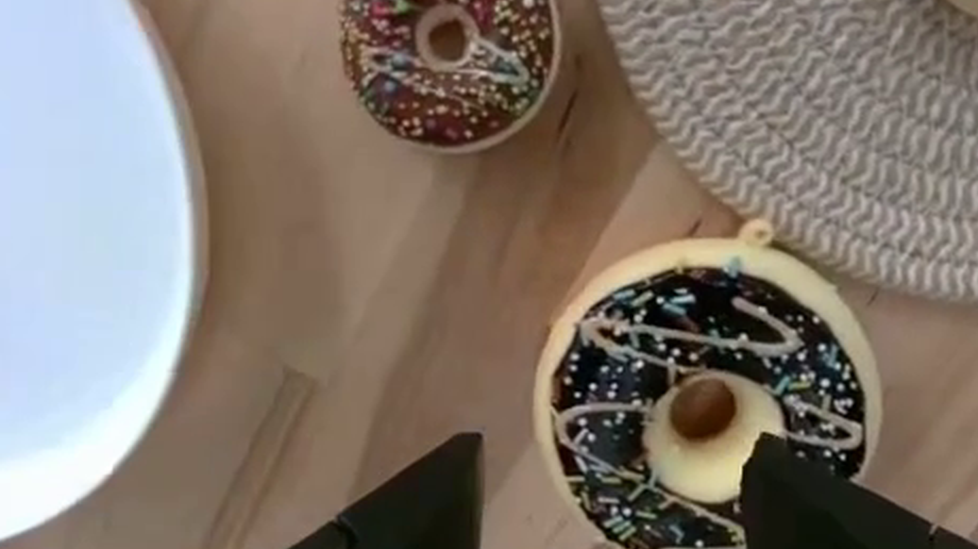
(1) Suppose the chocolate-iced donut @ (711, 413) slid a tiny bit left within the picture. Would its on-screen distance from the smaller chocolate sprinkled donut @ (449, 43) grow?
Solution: no
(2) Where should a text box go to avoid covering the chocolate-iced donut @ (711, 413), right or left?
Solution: left
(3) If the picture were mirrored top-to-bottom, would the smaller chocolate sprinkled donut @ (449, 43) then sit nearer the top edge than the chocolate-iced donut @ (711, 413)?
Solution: no
